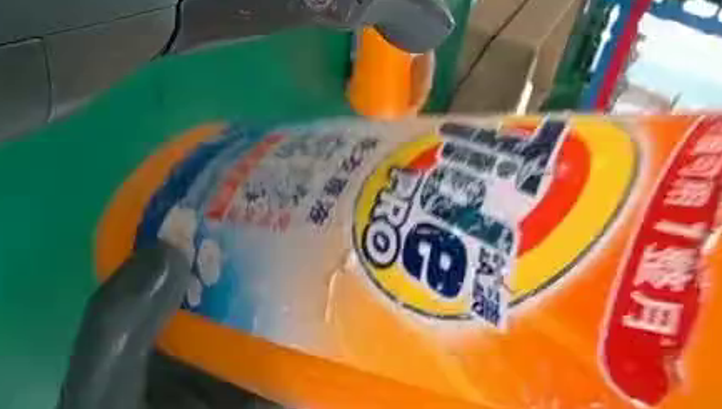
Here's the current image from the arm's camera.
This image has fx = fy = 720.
As seen in the photo, which lies farther from the camera: point (x=74, y=251) or point (x=297, y=84)?
Point (x=297, y=84)
As seen in the photo, which lies farther from the camera: point (x=137, y=139) or point (x=345, y=54)?
Point (x=345, y=54)
Checking: how far is point (x=451, y=74) from my camera right now? (Unit: cm) Roughly is fine.
Approx. 95 centimeters
Judging from the image, how far is point (x=345, y=54) from point (x=137, y=139)? (Unit: cm) Roughly is fine.
Approx. 29 centimeters
